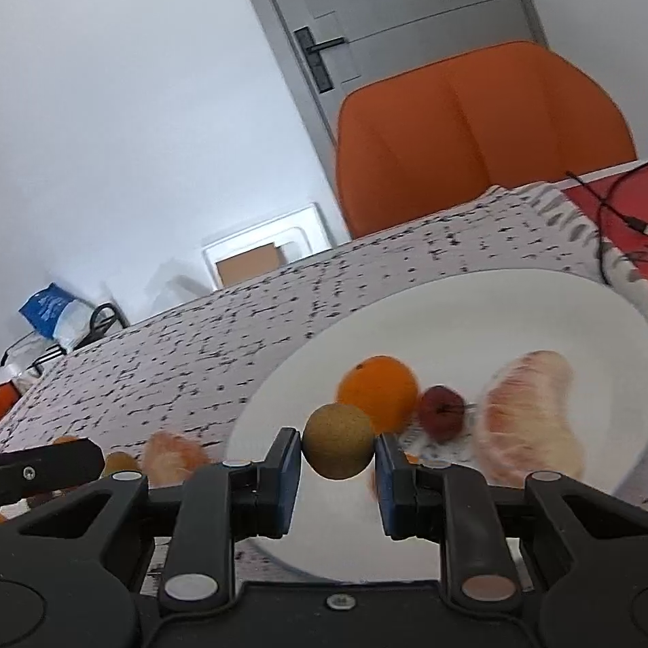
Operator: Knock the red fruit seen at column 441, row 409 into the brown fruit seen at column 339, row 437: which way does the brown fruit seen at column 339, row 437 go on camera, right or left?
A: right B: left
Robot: B
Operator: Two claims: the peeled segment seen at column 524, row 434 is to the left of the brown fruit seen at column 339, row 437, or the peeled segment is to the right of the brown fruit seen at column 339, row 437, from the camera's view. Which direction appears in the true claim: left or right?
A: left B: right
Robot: B
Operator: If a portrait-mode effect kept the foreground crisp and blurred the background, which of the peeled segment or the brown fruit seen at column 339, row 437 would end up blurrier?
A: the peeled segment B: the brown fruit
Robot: A
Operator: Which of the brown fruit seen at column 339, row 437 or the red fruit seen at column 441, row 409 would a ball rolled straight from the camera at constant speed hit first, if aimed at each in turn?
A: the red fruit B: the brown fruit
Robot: B
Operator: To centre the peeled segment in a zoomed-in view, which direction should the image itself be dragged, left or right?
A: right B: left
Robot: B
